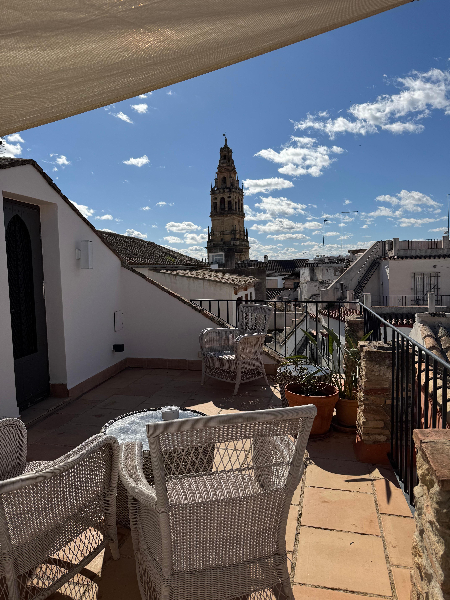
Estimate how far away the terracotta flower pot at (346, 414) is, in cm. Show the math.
Edges: (346, 399), (346, 427)
True size ≈ 23.5 cm
Size in the image = 427 - 399 = 28 px
Focal length ≈ 350 px
Depth = focal length × true size / size in the image = 350 × 23.5 / 28 = 293.8 cm
